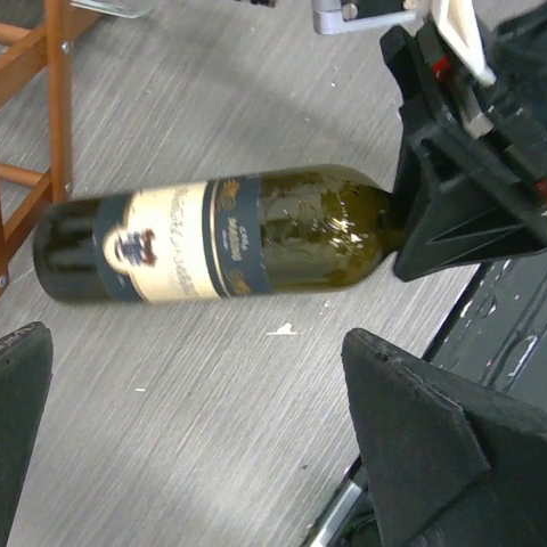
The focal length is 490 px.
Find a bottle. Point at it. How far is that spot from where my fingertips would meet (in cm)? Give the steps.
Where the fingertips would meet: pixel (195, 336), depth ~ 14.9 cm
Bottle: pixel (293, 230), depth ~ 25.6 cm
Ahead = object depth - fingertip depth = 25.6 - 14.9 = 10.7 cm
Right of the fingertips ~ 4.9 cm
Down from the fingertips ~ -4.2 cm
Straight-line distance = sqrt(ahead**2 + right**2 + down**2) = sqrt(10.7**2 + 4.9**2 + (-4.2)**2) = 12.5 cm
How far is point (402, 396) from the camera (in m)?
0.104
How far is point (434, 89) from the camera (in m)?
0.186
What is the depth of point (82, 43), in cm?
39.7
